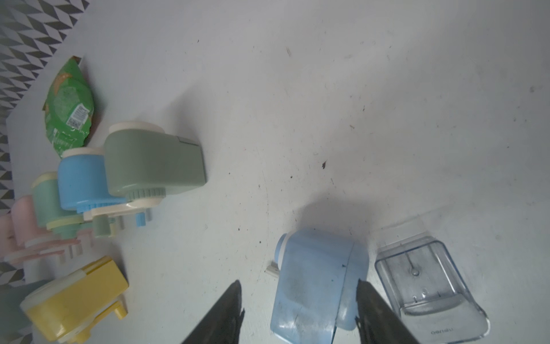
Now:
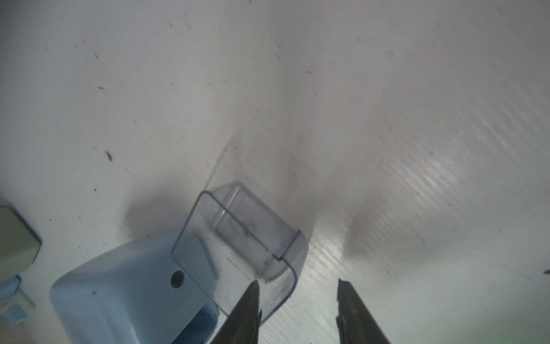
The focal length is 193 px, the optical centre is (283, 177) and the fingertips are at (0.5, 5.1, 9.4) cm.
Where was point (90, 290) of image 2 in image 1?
[339, 263]
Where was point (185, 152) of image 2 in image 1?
[393, 196]
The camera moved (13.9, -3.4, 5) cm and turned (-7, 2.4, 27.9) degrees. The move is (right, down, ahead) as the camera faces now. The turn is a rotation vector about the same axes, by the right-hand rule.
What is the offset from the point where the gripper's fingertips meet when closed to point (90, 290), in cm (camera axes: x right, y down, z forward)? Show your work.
Match in image 1: (339, 263)
Lens distortion: small
Corrected for the turn = (339, 263) rotated by (7, -2.4, -27.9) degrees = (355, 204)
Disparity in x = 355 - 90 = 265 px
Pixels from centre = 355 - 283 = 72 px
Depth = (focal length × move right - pixels from centre × move ahead) / disparity = (193 × 13.9 - 72 × 5) / 265 = (2682.7 - 360) / 265 = 2322.7 / 265 = 8.8 cm
Right of the camera ≈ -8.9 cm
Down from the camera ≈ 4.8 cm
Offset = (right, down, depth) - fingertips = (-8.9, 4.8, 8.8) - (0.5, 5.1, 9.4) = (-9.4, -0.3, -0.6) cm
Would closing now pinch that exact spot? no
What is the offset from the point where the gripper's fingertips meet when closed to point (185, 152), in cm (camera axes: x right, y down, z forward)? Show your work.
Match in image 1: (393, 196)
Lens distortion: small
Corrected for the turn = (393, 196) rotated by (7, -2.4, -27.9) degrees = (375, 122)
Disparity in x = 375 - 185 = 190 px
Pixels from centre = 375 - 283 = 92 px
Depth = (focal length × move right - pixels from centre × move ahead) / disparity = (193 × 13.9 - 92 × 5) / 190 = (2682.7 - 460) / 190 = 2222.7 / 190 = 11.7 cm
Right of the camera = (x - centre x) × depth / focal length = (185 - 283) × 11.7 / 193 = -5.9 cm
Down from the camera = (y - centre y) × depth / focal length = (152 - 177) × 11.7 / 193 = -1.5 cm
Offset = (right, down, depth) - fingertips = (-5.9, -1.5, 11.7) - (0.5, 5.1, 9.4) = (-6.4, -6.6, 2.3) cm
Would closing now pinch that exact spot? no
